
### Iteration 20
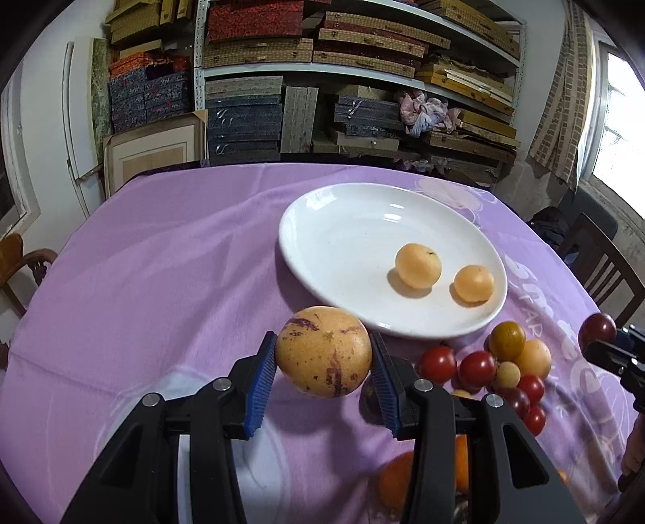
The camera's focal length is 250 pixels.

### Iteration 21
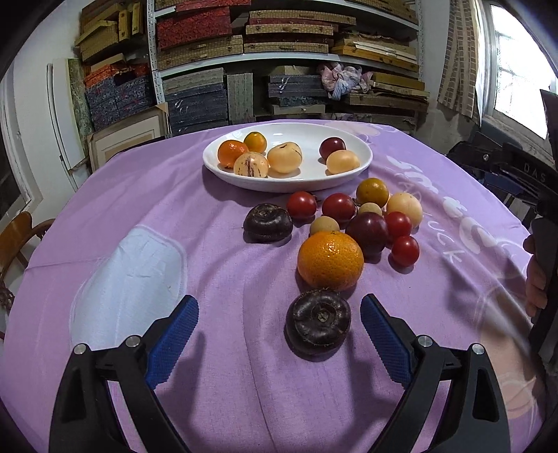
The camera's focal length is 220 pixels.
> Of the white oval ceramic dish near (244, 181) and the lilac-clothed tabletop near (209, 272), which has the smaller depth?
the lilac-clothed tabletop
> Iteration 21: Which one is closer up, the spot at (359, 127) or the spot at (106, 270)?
the spot at (106, 270)
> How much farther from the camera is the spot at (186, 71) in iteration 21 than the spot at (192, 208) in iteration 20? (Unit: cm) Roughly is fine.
60 centimeters
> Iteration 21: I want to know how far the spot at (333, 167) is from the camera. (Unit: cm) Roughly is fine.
roughly 27 centimeters
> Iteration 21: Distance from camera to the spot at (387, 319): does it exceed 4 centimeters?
yes
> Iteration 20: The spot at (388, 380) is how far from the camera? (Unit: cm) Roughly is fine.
roughly 9 centimeters
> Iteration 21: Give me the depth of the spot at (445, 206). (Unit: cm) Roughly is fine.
roughly 22 centimeters
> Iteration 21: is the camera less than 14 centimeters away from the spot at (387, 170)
no
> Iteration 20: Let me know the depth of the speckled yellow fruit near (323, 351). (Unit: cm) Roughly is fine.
roughly 10 centimeters
